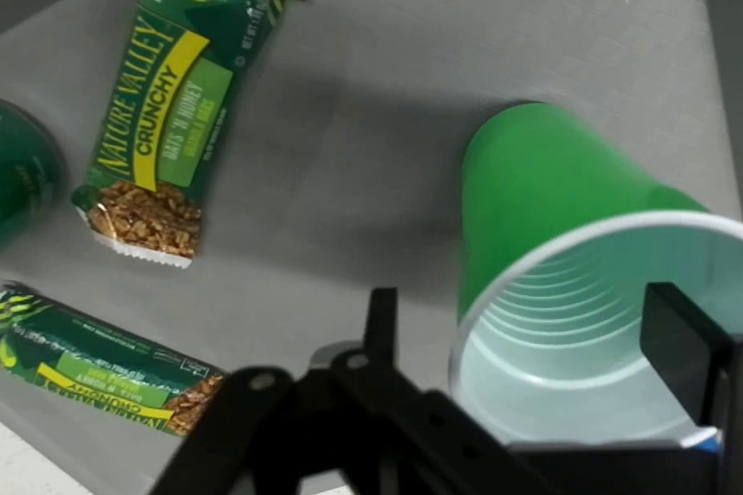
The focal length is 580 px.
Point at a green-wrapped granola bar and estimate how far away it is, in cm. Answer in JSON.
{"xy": [92, 363], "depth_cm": 28.3}
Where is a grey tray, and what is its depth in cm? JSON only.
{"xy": [407, 52], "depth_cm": 22.7}
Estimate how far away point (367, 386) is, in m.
0.11
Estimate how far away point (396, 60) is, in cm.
22.8
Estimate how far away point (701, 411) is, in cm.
13.3
